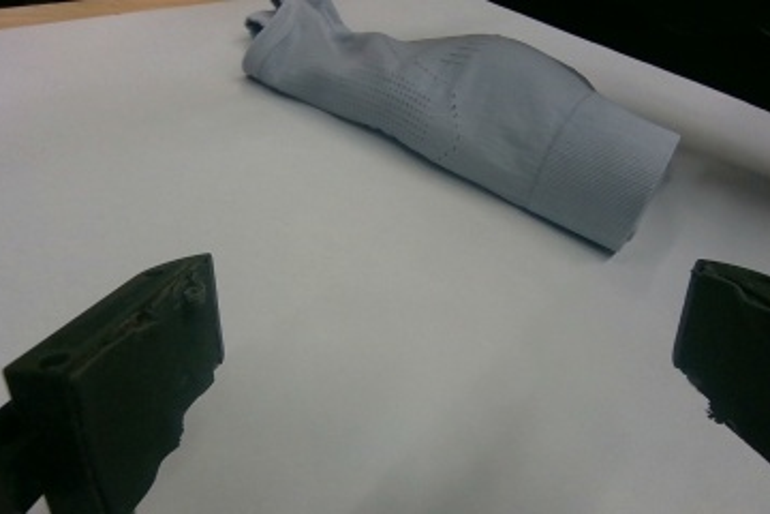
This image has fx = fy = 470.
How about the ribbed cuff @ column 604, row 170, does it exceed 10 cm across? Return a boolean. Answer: false
